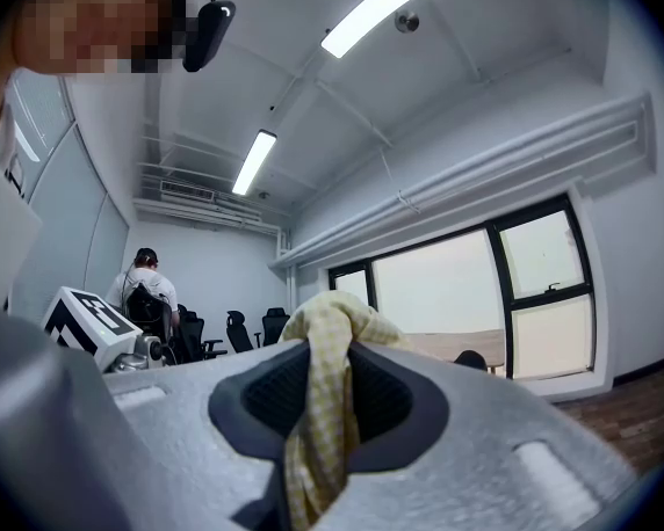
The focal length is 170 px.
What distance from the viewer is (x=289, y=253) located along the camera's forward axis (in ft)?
10.021

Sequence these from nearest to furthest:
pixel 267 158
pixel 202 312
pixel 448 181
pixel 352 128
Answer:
pixel 448 181 < pixel 352 128 < pixel 267 158 < pixel 202 312

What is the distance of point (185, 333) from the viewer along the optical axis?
1.512m

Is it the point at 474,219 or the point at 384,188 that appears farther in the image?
the point at 384,188

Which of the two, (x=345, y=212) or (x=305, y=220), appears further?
(x=305, y=220)

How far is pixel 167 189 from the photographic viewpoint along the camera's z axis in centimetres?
205.7

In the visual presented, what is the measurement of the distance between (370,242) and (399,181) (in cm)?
92.3

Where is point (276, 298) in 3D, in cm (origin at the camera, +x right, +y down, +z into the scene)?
(-122.9, 75.0, 381.2)

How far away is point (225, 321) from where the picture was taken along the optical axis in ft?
9.980

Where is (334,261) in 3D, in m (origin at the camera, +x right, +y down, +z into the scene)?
(0.051, -0.070, 3.049)

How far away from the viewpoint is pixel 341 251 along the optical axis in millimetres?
2889

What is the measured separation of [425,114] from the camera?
1.655 metres

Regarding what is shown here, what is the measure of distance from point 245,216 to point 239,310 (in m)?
1.901

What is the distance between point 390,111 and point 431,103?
0.550 meters

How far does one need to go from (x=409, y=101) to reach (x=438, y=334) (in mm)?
2817

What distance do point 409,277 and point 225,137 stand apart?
10.889 ft

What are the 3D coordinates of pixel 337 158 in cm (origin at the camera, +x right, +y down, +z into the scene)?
(9.5, -176.4, 259.9)

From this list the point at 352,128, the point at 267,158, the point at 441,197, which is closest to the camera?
the point at 441,197

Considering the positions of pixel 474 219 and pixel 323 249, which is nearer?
pixel 474 219

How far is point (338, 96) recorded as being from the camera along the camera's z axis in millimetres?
1453

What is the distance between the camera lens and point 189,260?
2.784 metres

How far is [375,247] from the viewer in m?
2.419

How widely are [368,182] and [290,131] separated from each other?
1.298 metres
